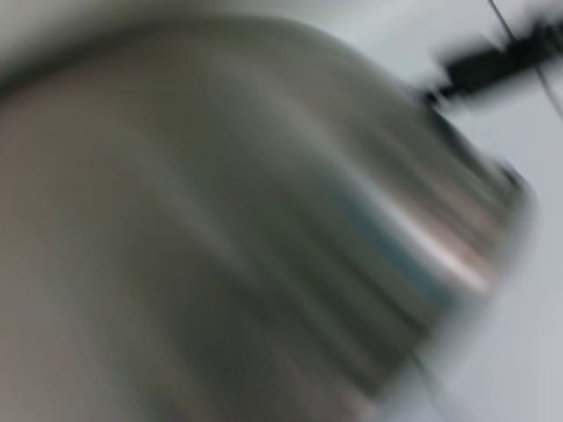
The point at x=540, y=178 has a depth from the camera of 68.3 cm.
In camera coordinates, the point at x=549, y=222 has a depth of 69.2 cm.
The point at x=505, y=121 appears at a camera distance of 68.5 cm.
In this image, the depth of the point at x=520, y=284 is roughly 72.2 cm.
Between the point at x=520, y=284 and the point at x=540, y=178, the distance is 14.6 cm.
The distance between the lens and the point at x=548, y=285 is 71.0 cm.
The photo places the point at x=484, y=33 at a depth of 65.5 cm.
